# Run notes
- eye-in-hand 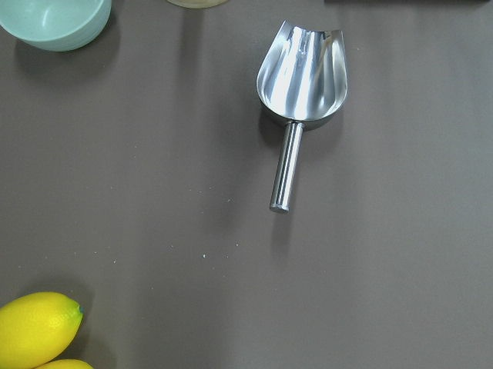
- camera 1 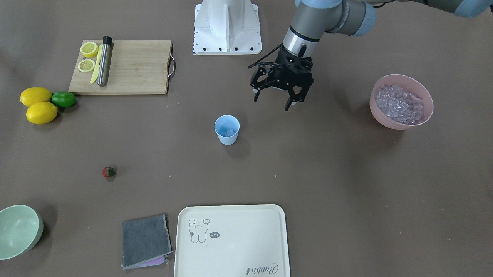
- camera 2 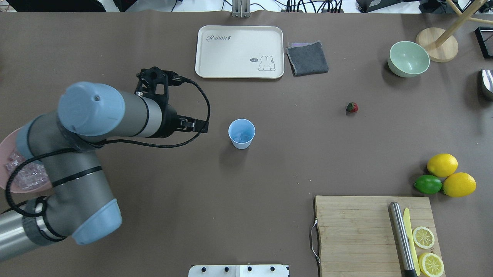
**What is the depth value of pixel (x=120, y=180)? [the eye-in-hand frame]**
40.6cm.

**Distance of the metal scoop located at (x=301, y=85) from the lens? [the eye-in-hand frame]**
40.0cm.

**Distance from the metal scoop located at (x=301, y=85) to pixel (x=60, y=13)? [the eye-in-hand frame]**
32.0cm.

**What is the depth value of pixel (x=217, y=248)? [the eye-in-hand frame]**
38.4cm.

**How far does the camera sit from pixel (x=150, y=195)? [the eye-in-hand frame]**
40.1cm.

